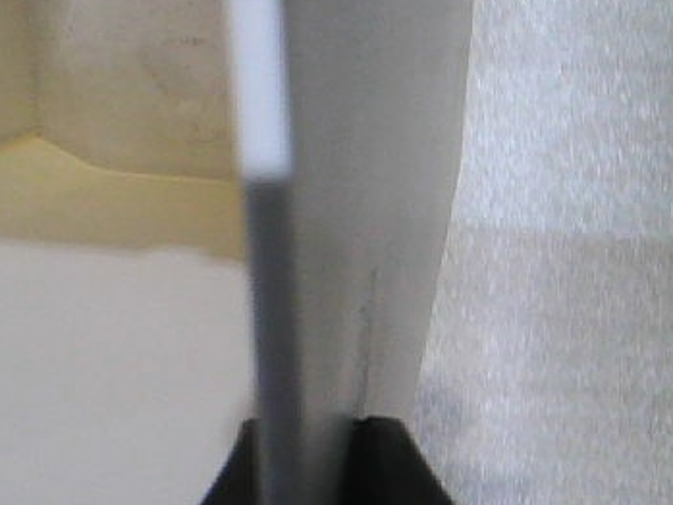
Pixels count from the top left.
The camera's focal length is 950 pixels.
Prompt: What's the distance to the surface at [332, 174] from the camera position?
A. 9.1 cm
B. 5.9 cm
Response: A

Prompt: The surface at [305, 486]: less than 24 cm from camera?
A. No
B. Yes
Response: B

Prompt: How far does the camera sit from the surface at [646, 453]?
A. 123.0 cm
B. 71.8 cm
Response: B

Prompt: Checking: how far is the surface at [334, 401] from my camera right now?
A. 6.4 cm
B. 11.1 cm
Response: B

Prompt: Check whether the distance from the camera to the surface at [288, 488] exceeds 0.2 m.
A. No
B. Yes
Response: A

